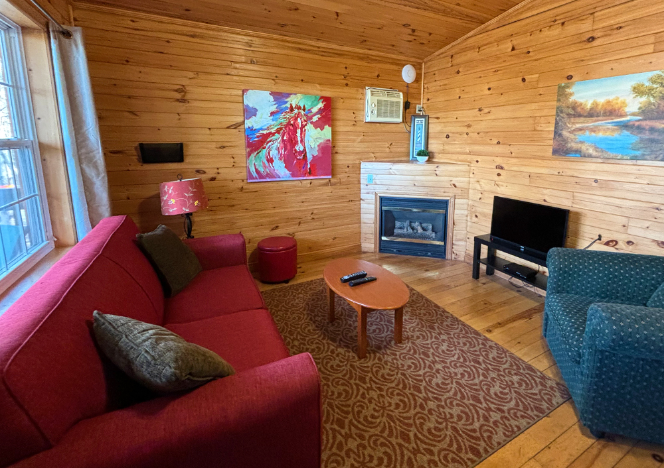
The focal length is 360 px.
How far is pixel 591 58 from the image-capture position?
277 centimetres

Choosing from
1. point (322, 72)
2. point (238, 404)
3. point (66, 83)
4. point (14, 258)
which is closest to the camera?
point (238, 404)

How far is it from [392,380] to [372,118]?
119 inches

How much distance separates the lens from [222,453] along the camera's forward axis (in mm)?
1072

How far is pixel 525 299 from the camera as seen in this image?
3.22 metres

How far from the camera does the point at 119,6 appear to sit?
2863mm

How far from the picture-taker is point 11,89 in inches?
83.0

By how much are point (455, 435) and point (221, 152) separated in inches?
119

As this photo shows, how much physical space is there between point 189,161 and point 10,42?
1460 millimetres

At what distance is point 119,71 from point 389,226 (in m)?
3.15

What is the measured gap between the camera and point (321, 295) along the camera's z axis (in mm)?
3334

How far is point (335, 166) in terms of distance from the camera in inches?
165

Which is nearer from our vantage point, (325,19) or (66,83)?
(66,83)

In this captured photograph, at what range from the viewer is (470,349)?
248 centimetres

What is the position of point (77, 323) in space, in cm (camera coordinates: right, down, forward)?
(-84, 29, 118)

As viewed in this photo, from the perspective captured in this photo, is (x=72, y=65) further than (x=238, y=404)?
Yes

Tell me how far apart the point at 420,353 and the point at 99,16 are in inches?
140

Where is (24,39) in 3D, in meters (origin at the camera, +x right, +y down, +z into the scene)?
(-1.88, -1.19, 2.18)

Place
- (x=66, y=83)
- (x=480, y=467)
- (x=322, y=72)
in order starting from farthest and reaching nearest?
1. (x=322, y=72)
2. (x=66, y=83)
3. (x=480, y=467)

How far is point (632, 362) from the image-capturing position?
1614mm

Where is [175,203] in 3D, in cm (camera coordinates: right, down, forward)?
(-124, -24, 284)

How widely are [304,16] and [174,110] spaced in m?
1.45

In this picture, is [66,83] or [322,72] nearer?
[66,83]
